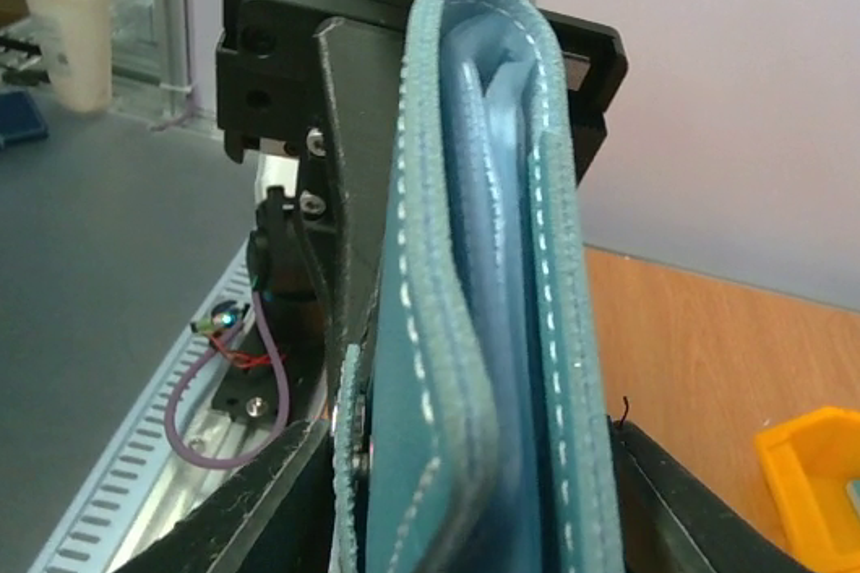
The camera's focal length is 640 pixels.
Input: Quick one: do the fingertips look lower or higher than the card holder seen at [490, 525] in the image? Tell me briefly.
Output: In the image, the fingertips appear higher than the card holder seen at [490, 525].
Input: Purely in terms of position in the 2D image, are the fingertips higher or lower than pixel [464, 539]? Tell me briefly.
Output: In the 2D image, the fingertips appear higher than pixel [464, 539].
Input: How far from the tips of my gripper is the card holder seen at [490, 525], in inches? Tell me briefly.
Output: Looks like 1.7 inches.
